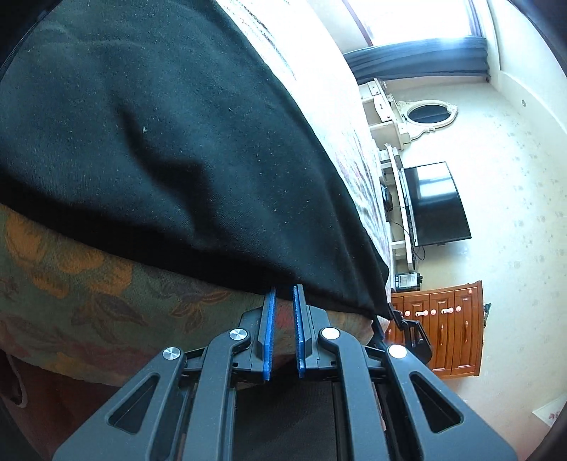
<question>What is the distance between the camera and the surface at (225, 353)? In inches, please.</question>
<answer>About 2.6in.</answer>
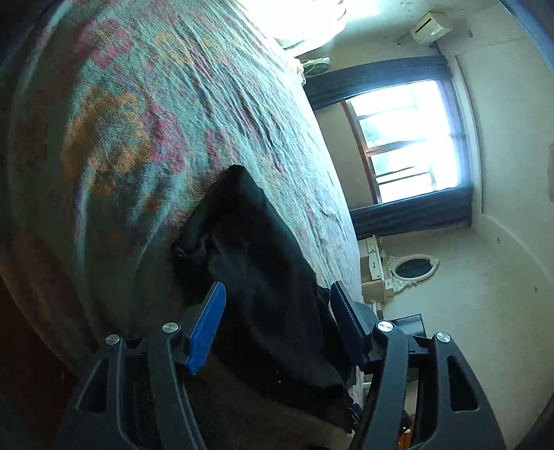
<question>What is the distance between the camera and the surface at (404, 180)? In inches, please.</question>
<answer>About 124.0in.</answer>
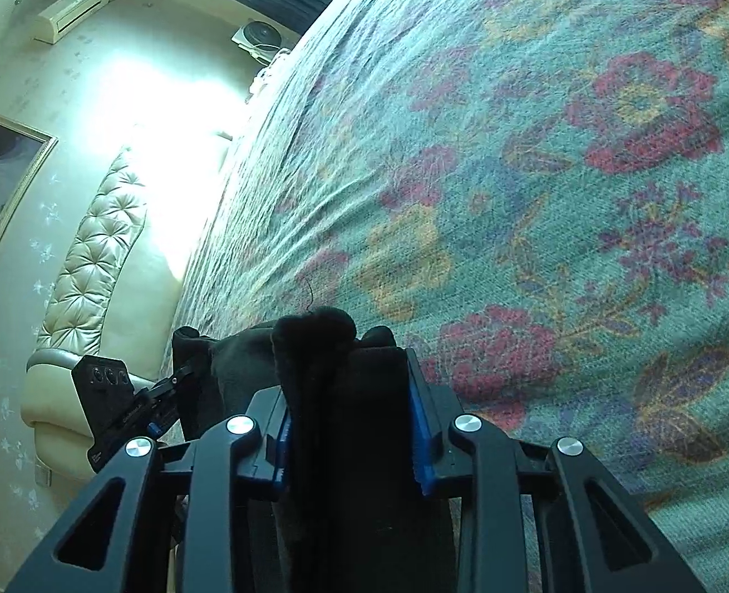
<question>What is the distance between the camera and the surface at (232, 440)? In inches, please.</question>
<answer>About 2.8in.</answer>
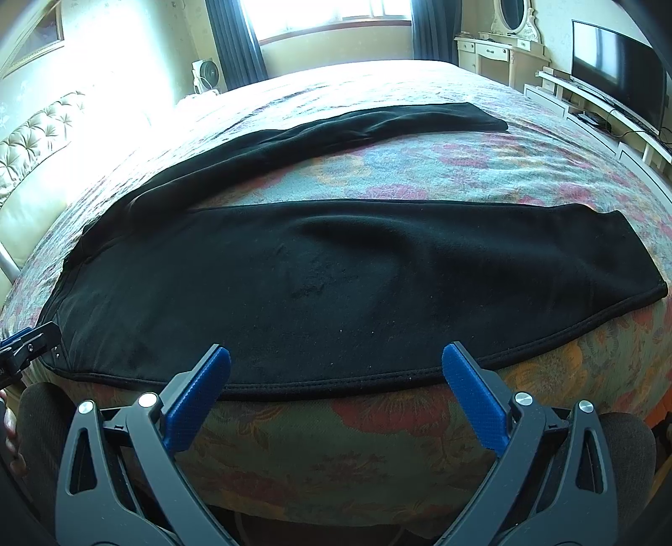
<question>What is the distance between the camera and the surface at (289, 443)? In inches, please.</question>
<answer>About 4.7in.</answer>
